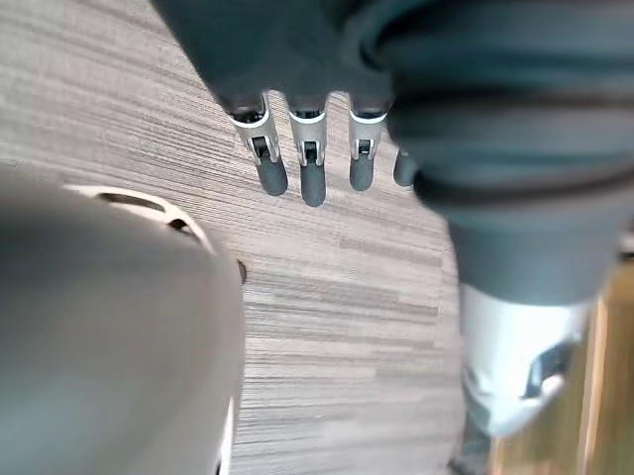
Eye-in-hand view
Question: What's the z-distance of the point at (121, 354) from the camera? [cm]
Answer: approximately 11.6 centimeters

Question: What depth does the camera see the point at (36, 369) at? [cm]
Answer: approximately 8.8 centimeters

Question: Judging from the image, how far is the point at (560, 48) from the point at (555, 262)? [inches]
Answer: approximately 1.8 inches

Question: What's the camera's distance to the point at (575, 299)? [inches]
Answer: approximately 3.0 inches

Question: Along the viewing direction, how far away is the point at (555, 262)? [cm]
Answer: approximately 7.0 centimeters

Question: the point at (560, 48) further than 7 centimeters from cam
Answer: no

